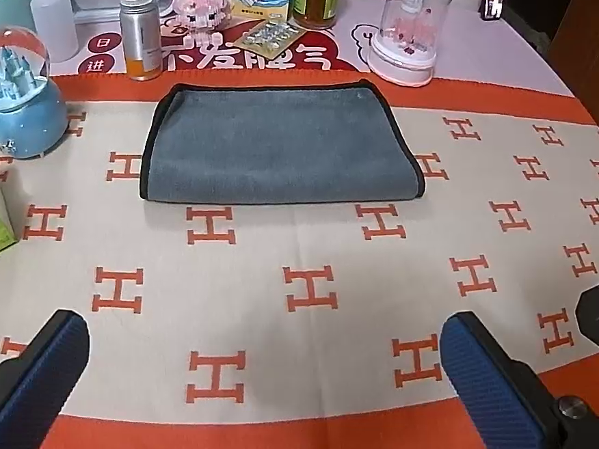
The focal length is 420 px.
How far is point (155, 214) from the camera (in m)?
0.41
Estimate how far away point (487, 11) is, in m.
0.77
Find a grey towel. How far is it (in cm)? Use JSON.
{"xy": [249, 144], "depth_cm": 46.1}
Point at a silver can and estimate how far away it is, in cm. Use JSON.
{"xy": [139, 15], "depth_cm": 48.0}
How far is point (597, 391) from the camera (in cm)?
30.0
